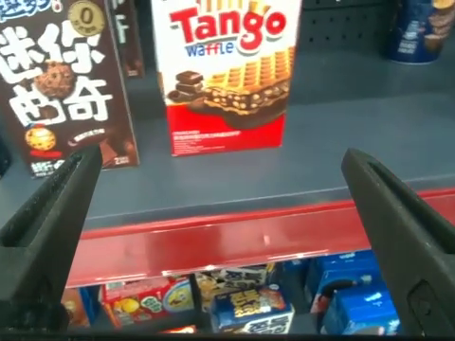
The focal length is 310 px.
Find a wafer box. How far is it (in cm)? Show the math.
Position in the image: (226, 71)
Edges: (159, 78), (291, 78)
Size in the image = 291 − 159 = 132 px
Real size ≈ 10.0 cm
Depth = focal length × real size / size in the image = 310 × 10.0 / 132 = 23.5 cm
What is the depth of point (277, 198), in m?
0.23
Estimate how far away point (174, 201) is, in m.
0.23
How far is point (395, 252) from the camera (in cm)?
9.2
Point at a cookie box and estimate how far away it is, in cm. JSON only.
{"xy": [50, 80], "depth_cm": 20.8}
